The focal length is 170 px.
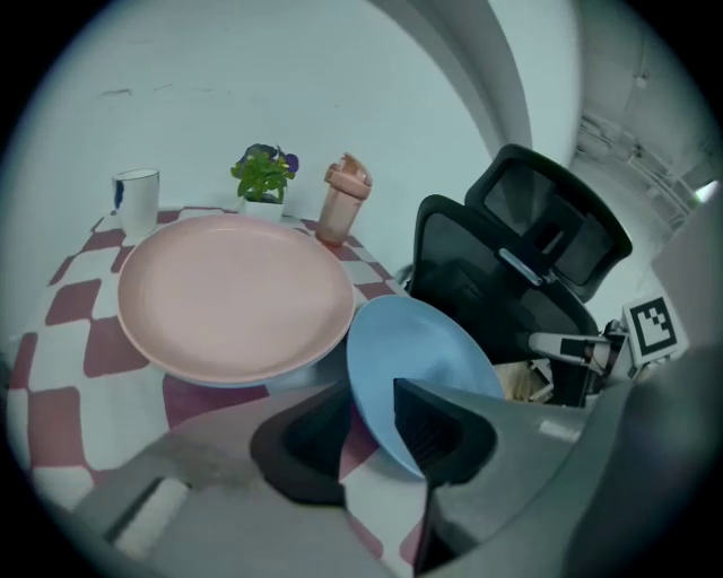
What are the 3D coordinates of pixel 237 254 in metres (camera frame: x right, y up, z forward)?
(-0.160, 0.047, 0.183)

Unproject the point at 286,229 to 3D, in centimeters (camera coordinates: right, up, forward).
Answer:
(-12.0, 9.5, 23.8)

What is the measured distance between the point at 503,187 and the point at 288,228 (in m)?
0.388

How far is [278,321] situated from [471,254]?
0.375 m

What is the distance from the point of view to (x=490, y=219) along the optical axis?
0.894 ft

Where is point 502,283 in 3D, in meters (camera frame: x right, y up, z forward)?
(0.288, 0.017, 0.301)

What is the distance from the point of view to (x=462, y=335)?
26.2 cm

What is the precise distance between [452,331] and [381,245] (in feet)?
1.547

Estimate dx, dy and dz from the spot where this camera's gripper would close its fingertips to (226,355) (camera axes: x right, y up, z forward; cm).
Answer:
(-11.7, 0.4, -0.2)

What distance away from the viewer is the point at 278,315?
0.524 feet

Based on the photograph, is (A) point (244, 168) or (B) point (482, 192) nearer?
(A) point (244, 168)

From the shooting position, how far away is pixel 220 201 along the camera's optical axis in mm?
277

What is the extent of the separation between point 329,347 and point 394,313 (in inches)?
5.13

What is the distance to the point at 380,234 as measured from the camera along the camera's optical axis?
0.608 meters

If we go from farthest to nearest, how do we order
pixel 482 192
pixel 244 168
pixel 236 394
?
pixel 482 192
pixel 244 168
pixel 236 394

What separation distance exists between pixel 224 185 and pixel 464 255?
544mm

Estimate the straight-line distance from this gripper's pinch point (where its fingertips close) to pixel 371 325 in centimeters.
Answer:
9.2

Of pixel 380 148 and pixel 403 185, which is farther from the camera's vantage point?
pixel 403 185

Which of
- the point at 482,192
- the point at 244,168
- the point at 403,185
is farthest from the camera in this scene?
the point at 403,185

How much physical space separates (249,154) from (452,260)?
0.458m

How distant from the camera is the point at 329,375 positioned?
0.156m

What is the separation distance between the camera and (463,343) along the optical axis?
25.7 centimetres

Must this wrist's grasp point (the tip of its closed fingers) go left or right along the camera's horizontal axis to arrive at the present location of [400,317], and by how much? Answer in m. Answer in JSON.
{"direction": "right", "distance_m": 0.044}

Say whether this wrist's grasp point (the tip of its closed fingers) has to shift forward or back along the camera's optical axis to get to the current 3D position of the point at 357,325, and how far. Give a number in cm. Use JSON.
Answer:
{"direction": "forward", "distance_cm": 6.8}

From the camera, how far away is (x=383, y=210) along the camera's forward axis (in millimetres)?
539

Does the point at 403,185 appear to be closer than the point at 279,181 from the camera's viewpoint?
No

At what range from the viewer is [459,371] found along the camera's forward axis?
23.1 cm
